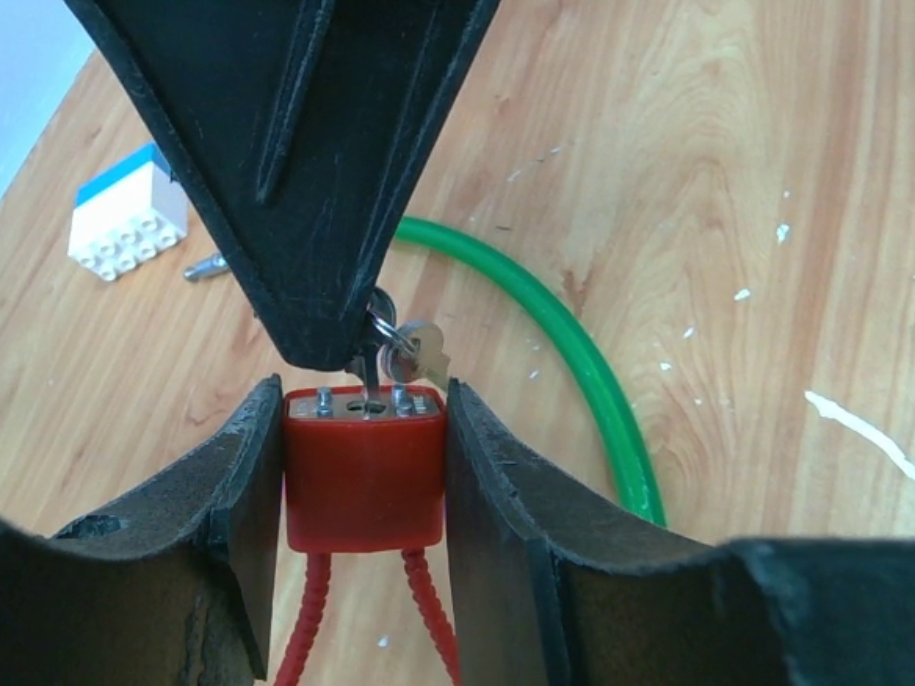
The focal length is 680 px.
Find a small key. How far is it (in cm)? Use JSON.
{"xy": [417, 365], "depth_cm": 13.6}
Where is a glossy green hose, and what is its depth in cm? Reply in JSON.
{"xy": [464, 248], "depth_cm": 28.1}
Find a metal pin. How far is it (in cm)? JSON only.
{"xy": [201, 274], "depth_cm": 37.1}
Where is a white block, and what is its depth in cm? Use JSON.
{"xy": [132, 207], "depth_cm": 38.5}
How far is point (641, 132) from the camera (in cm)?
27.6
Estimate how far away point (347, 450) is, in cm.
13.1
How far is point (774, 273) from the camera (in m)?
0.223
